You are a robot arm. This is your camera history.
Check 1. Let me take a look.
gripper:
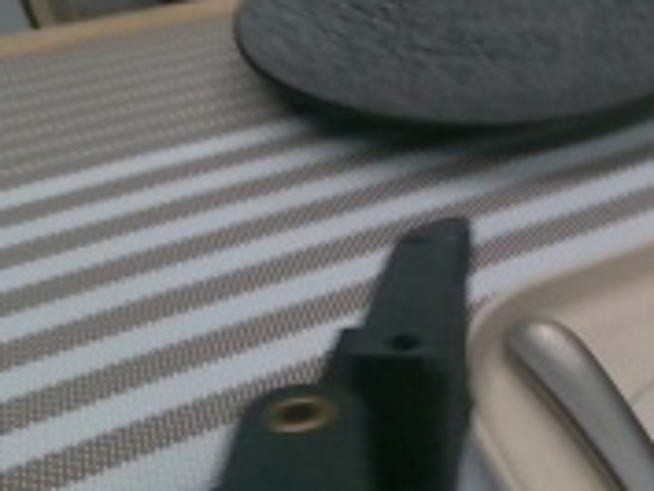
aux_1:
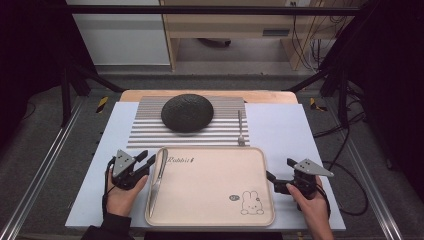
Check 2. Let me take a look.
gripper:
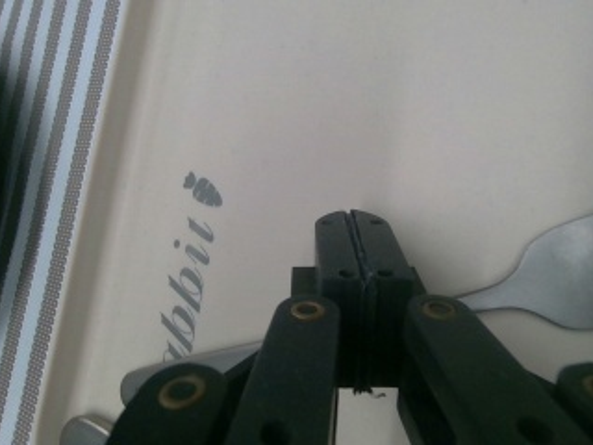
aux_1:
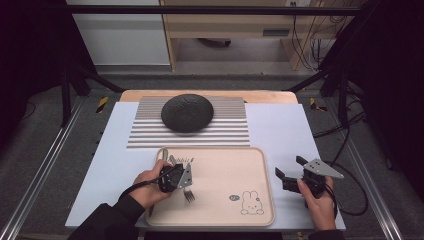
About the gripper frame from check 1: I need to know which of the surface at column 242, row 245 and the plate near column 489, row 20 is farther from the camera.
The plate near column 489, row 20
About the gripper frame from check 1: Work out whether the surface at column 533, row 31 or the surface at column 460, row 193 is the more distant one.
The surface at column 533, row 31
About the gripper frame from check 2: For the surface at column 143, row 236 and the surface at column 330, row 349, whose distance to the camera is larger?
The surface at column 143, row 236
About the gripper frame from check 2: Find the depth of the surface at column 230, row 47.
6 in
